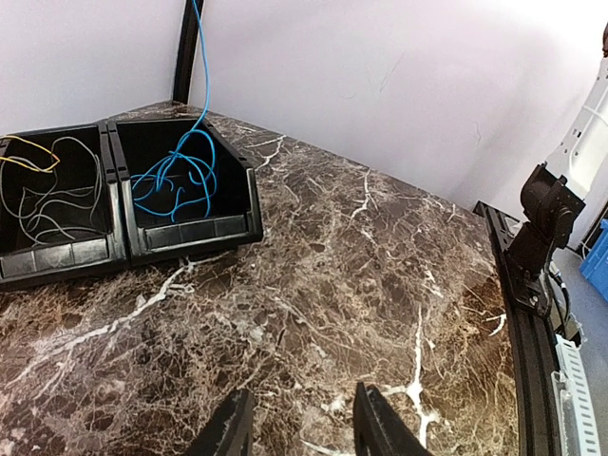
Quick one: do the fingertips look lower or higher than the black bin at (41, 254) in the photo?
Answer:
Lower
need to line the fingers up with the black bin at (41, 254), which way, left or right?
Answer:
Left
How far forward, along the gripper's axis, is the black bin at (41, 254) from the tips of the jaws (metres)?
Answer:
0.102 m
